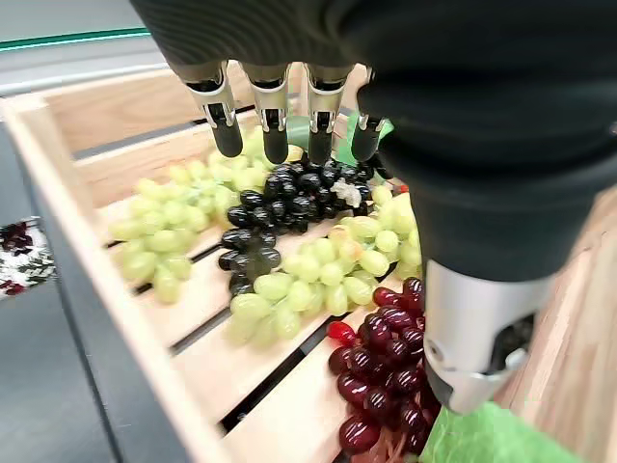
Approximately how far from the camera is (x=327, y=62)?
0.239 ft

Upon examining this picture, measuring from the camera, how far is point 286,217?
0.319 m

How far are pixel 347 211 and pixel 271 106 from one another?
212mm

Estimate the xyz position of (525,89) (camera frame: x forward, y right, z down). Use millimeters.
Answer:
(44, 31, -24)

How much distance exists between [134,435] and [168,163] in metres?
0.267

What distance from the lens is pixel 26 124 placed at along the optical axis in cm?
22.6

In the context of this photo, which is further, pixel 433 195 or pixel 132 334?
pixel 132 334

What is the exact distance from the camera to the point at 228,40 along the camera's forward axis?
7.0cm

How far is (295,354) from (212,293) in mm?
94

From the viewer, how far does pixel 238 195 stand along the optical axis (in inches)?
12.99

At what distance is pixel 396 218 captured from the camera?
0.309m

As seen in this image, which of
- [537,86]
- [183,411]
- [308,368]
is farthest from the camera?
[308,368]

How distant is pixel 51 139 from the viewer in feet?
0.795

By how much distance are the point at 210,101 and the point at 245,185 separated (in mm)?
211

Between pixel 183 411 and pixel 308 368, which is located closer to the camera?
pixel 183 411

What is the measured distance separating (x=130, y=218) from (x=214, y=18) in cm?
27.7

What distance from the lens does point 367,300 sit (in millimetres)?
281

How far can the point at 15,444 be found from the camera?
0.184 m

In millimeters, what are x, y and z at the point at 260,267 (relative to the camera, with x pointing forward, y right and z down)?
(270, -48, 17)

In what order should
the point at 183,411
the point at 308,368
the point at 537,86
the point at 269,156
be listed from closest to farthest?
the point at 537,86, the point at 183,411, the point at 269,156, the point at 308,368

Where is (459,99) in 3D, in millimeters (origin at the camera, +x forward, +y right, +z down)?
(49, 23, -24)

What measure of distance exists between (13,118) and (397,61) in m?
0.274
